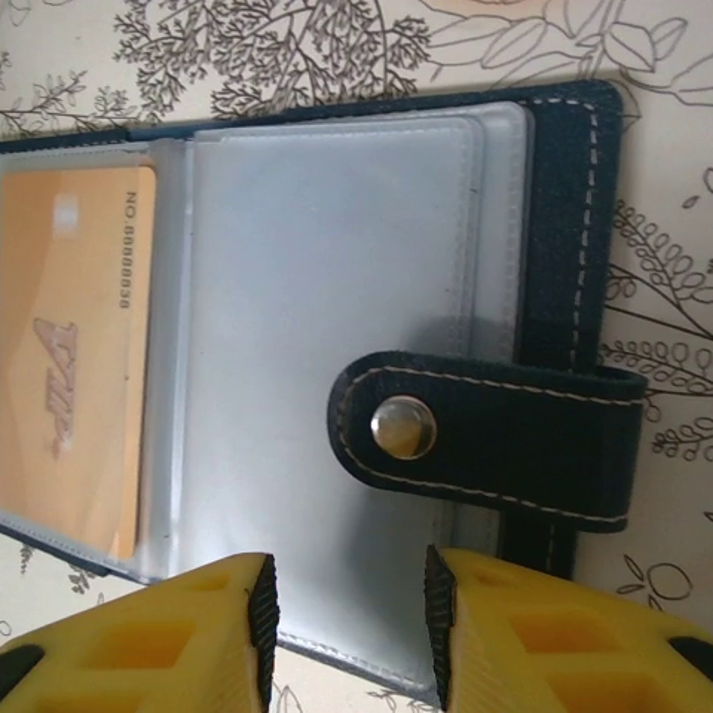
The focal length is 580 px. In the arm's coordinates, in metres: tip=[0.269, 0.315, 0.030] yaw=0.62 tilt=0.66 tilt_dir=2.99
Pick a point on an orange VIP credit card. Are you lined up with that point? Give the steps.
Orange VIP credit card: pixel (75, 229)
Where the gripper would land, going straight down: (386, 552)
Offset right in the image ≈ -0.074 m
Offset up in the image ≈ 0.066 m
Image right, in the arm's axes = (cos(yaw), sin(yaw)) = (cos(0.62), sin(0.62)) = (0.814, 0.581)
Image up, in the arm's axes = (-sin(yaw), cos(yaw)) = (-0.581, 0.814)
Move = offset right · image right + offset up · image up = -0.074 · (0.814, 0.581) + 0.066 · (-0.581, 0.814) = (-0.099, 0.011) m
Target = tip + move = (0.269, 0.315) + (-0.099, 0.011) = (0.170, 0.326) m
Distance to move = √((-0.099)² + 0.011²) = 0.100 m
Lined up (within 0.02 m)? 0.100 ≥ 0.02, so no
